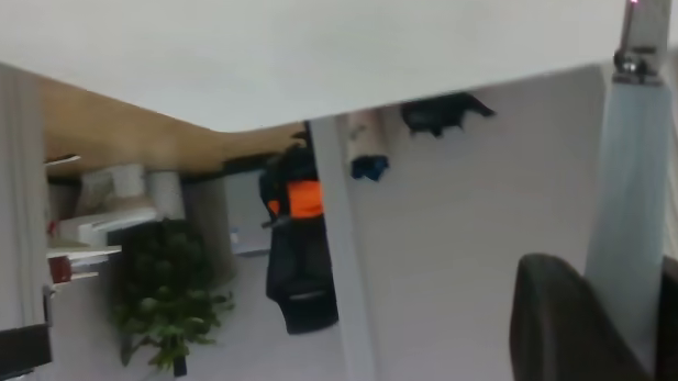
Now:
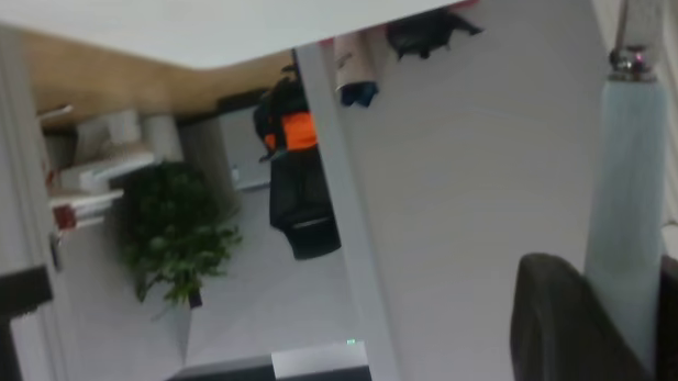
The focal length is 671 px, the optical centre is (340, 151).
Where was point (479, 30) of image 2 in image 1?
[492, 113]
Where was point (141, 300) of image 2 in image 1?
[124, 363]
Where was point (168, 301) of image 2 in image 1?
[152, 367]
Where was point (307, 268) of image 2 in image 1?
[299, 342]
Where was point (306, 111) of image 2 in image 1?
[314, 180]
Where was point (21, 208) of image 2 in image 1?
[18, 257]
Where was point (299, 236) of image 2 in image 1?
[294, 308]
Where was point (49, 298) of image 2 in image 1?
[49, 361]
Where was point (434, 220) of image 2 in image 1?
[437, 302]
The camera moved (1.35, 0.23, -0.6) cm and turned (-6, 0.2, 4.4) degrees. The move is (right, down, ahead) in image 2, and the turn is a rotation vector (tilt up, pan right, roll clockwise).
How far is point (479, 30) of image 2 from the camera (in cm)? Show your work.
Same point in image 1: (492, 113)
Lens distortion: small
With the camera's turn undone = (492, 113) rotated by (6, -0.2, -4.4) degrees = (485, 30)
Disparity in x = 485 - 479 = 6 px, too small to triangulate
Depth by eye ~ 133.5 cm
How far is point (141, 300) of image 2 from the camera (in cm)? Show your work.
Same point in image 1: (124, 363)
Lens distortion: small
With the camera's turn undone = (124, 363) rotated by (6, -0.2, -4.4) degrees = (141, 304)
Disparity in y = 304 - 300 = 4 px, too small to triangulate
Depth by eye ~ 422.8 cm
